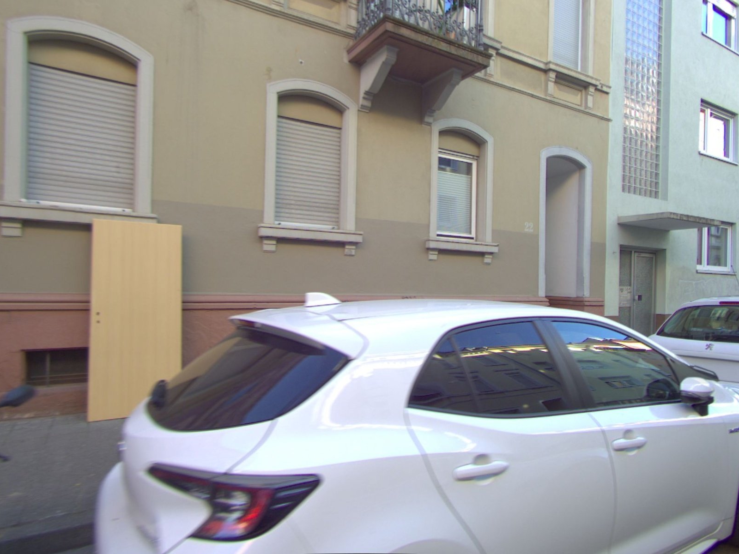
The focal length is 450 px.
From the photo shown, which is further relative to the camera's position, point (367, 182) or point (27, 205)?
point (367, 182)

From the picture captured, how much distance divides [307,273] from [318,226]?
61 centimetres

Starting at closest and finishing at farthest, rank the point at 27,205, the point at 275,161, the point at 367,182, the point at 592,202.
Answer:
the point at 27,205 → the point at 275,161 → the point at 367,182 → the point at 592,202

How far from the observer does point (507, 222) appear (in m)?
7.84

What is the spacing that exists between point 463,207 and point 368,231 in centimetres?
216

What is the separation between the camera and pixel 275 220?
5.95 metres

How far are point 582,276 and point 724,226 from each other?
6.35m

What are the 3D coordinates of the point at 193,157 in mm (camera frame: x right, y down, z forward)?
(-2036, -1333, 5248)

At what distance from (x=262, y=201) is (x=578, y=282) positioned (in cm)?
640

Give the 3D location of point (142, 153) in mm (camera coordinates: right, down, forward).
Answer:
(-2490, -1300, 4958)

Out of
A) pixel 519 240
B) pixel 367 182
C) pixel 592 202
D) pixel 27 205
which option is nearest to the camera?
pixel 27 205

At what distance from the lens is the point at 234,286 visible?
5.51 metres

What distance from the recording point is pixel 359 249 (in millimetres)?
6385

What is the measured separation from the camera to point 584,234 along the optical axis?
8.95m

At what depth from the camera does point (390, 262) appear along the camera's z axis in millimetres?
6657

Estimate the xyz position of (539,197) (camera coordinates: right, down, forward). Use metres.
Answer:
(3.07, -1.38, 8.27)

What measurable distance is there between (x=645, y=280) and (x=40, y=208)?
1137cm

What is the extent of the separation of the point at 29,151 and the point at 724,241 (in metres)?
15.0

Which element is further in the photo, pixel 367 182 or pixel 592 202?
pixel 592 202

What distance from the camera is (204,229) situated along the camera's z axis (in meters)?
5.33

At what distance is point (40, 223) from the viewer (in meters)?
4.49

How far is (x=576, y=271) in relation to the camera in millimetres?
8971
